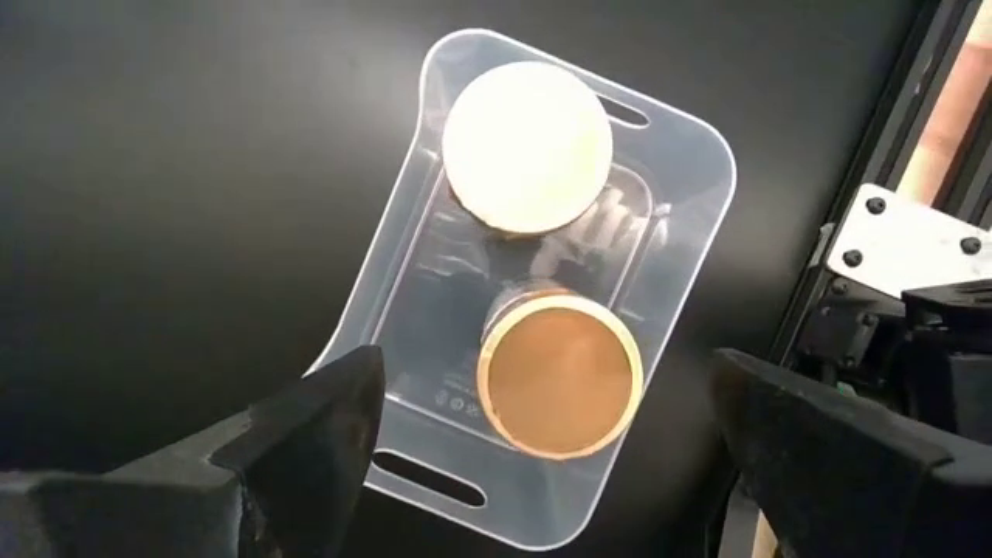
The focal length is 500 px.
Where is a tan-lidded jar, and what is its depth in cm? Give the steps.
Pixel: (560, 375)
Edge pixels: (500, 318), (619, 436)
Size in pixels = sqrt((619 - 500)**2 + (436 - 318)**2) = 168 px
Actual size ~ 5.7 cm
Distance = focal length * actual size / size in pixels = 500 * 5.7 / 168 = 17.0 cm
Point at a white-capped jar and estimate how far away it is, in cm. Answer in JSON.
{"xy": [524, 146], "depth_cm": 16.3}
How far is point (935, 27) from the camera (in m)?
0.270
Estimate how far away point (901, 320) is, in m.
0.223
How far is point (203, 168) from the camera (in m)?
0.289
